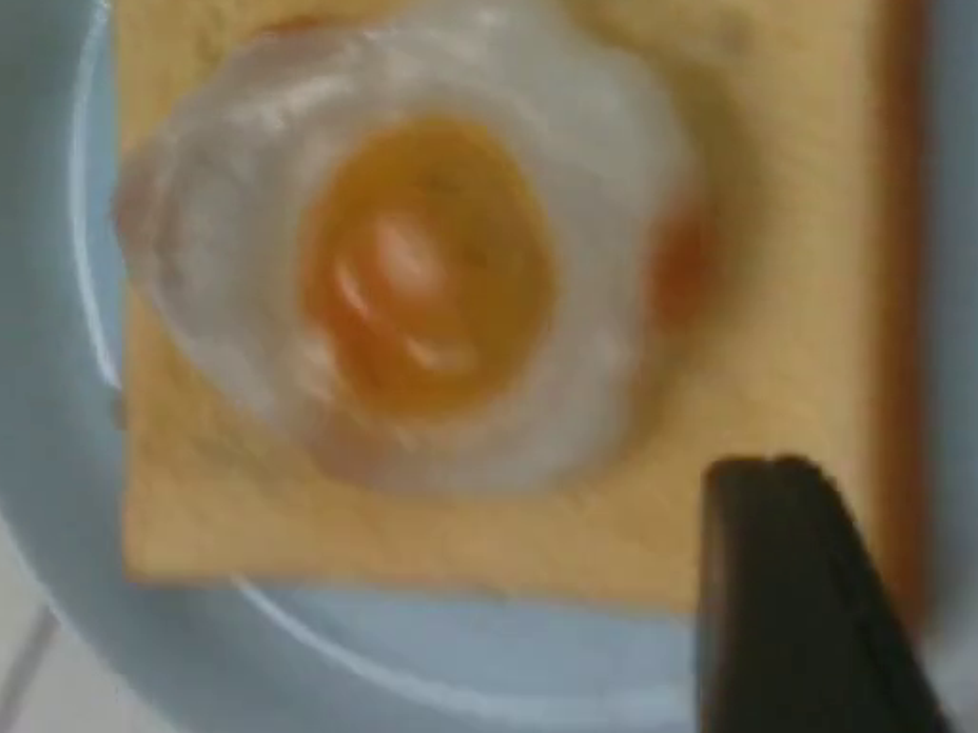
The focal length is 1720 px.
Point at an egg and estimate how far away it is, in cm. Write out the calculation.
Location: (415, 210)
Edge pixels: (369, 21), (472, 489)
Size in the image = sqrt((472 - 369)**2 + (489 - 21)**2) = 479 px
True size ~ 6.3 cm
Depth = focal length * true size / size in the image = 1720 * 6.3 / 479 = 22.6 cm
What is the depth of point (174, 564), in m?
0.25
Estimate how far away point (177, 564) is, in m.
0.25
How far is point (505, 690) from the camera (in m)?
0.24
